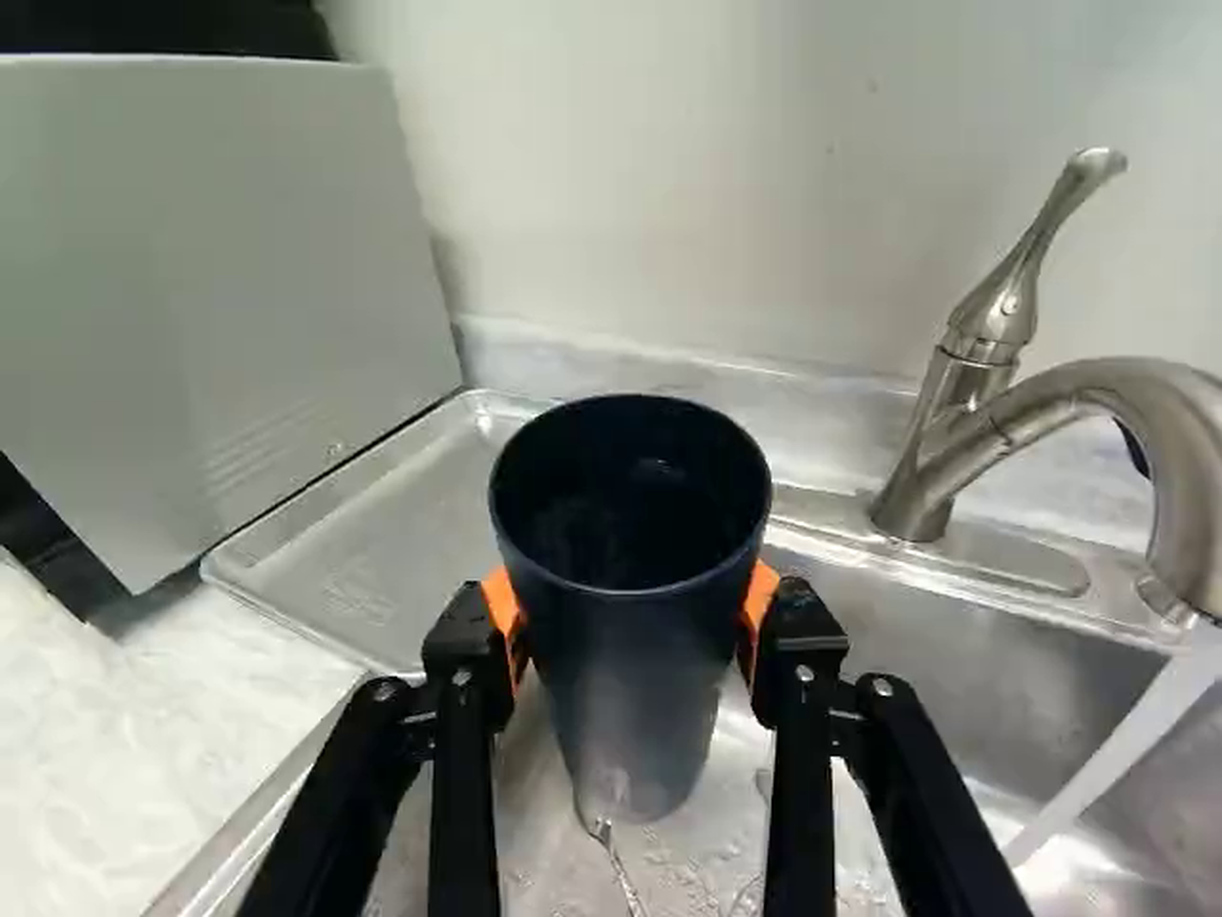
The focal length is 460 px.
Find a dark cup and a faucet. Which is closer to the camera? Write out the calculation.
Dark cup: pixel (631, 501), depth: about 18.1 cm
Faucet: pixel (974, 421), depth: about 26.3 cm
Comparison: 18.1 < 26.3
Answer: dark cup
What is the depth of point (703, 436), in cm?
15.9
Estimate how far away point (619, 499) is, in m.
0.180
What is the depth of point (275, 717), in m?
0.270
